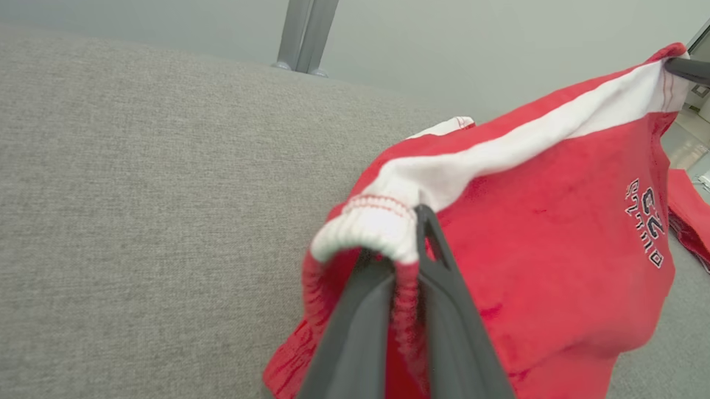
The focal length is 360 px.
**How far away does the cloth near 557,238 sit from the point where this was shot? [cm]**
~16.4 centimeters

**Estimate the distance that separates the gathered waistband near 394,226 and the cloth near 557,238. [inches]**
~4.9 inches

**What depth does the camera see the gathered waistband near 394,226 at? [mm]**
~77 millimeters

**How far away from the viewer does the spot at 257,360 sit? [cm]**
~14.9 centimeters

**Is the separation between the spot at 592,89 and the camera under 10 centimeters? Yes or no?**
no

